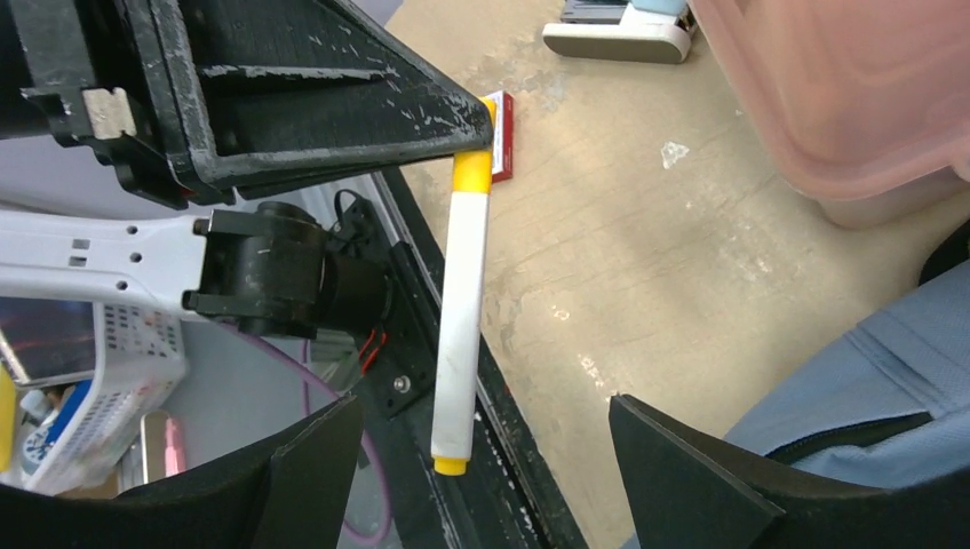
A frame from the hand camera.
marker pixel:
x=461, y=332
